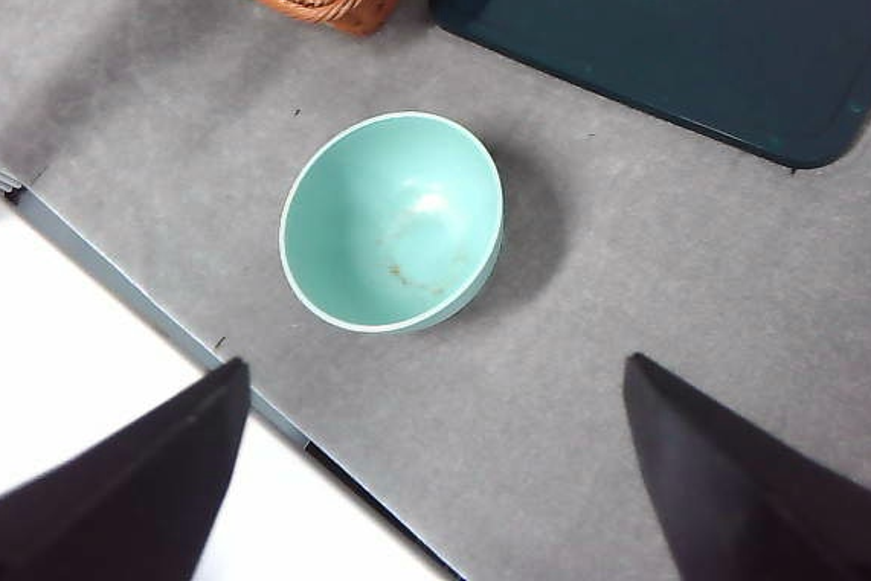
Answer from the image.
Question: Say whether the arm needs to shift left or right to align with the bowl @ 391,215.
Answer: The side of the gripper that the bowl @ 391,215 is on is the left.

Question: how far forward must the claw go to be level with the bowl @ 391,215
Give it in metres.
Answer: Projected onto the approach axis, the distance from the fingertips to the bowl @ 391,215 comes to 0.277 m.

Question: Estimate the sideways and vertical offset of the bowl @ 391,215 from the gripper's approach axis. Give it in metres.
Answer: Aligning the claw with the bowl @ 391,215 in the gripper's own frame takes 0.027 m to the left and 0.078 m down.

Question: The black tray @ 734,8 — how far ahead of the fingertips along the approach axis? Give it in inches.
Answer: To be level with the black tray @ 734,8, the gripper must still advance 11.8 in.

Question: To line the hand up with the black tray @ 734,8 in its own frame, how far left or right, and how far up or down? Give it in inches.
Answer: The in-plane displacement from the gripper axis to the black tray @ 734,8 amounts to 6.6 in to the right and 1.5 in up.

